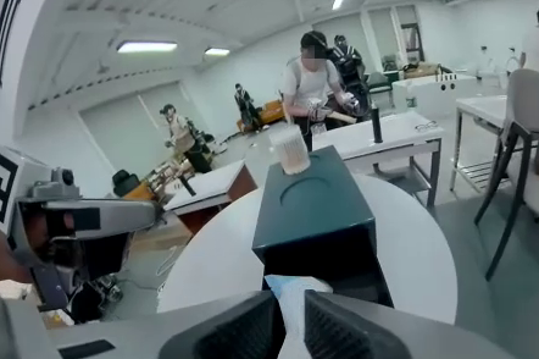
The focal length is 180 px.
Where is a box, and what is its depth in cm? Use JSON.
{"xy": [317, 222], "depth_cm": 22.6}
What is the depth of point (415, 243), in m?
0.221
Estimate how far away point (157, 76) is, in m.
3.785
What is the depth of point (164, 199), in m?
3.317
